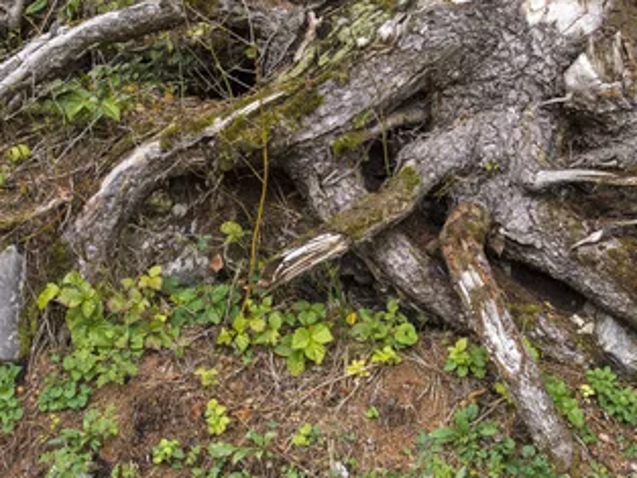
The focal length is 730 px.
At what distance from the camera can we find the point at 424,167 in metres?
4.17

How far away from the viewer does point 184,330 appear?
4.07 metres

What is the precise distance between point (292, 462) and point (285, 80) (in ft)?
7.09

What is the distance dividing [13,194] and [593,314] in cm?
337

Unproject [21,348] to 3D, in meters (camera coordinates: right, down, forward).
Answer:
(-1.52, 0.56, 3.95)

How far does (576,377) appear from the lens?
3.89m

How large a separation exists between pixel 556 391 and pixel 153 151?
8.15 ft

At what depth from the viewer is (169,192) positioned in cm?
441

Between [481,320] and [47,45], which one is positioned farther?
[47,45]

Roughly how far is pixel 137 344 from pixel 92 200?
32.0 inches

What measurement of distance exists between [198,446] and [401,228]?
1.63m

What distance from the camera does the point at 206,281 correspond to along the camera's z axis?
4283 millimetres

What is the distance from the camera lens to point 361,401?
3.77 meters

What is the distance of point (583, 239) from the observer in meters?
3.94

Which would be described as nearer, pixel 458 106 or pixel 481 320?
pixel 481 320

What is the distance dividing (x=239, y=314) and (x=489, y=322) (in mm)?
1340

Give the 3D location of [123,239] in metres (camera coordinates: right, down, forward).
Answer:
(-1.09, 0.00, 4.23)

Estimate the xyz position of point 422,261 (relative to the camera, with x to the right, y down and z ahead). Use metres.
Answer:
(0.58, 0.12, 4.05)

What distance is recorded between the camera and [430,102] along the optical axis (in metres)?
4.48

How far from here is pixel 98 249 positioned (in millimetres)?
4060
